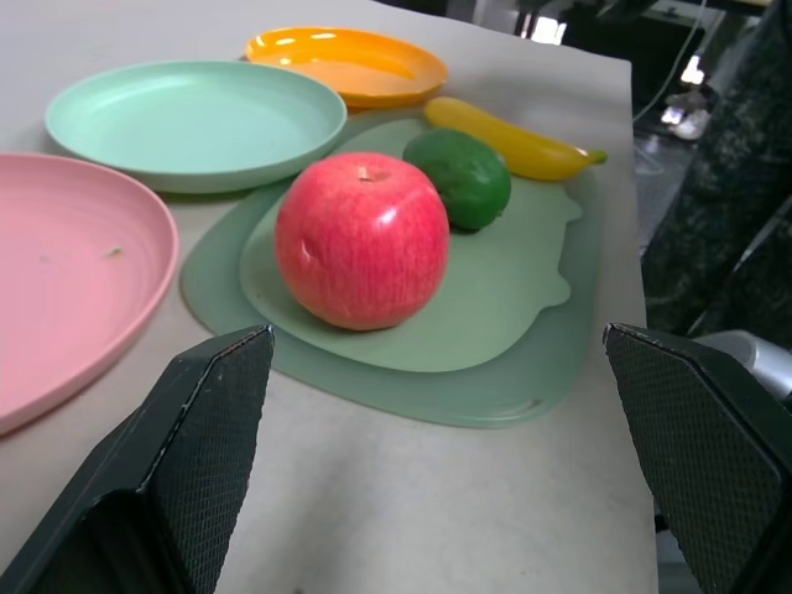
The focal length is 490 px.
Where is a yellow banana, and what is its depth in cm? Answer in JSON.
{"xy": [537, 157], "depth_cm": 34.7}
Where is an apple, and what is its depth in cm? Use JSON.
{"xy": [361, 225], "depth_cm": 18.5}
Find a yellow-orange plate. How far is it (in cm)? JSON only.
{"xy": [375, 71], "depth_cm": 50.6}
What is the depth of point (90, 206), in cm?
25.7
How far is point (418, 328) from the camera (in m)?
0.228
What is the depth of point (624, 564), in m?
0.166
